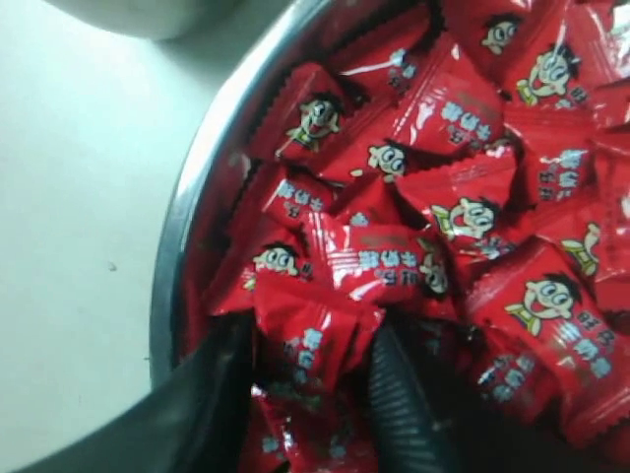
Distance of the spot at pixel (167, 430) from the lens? 68mm
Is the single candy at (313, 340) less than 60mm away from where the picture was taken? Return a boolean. False
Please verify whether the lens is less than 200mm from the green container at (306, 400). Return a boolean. I don't see the green container anywhere in the frame.
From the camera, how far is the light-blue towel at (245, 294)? I don't see the light-blue towel anywhere in the frame.
